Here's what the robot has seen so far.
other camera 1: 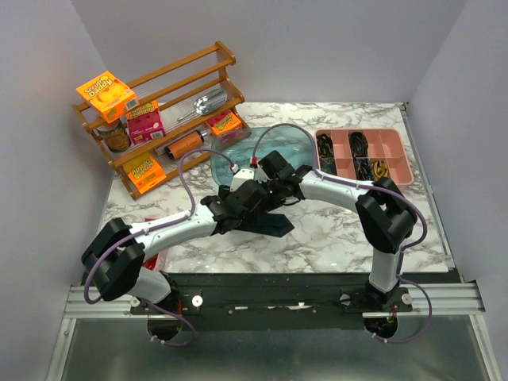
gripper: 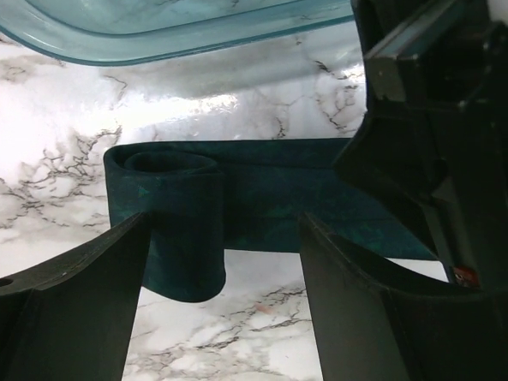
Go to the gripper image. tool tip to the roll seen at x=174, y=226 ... 0.02 m
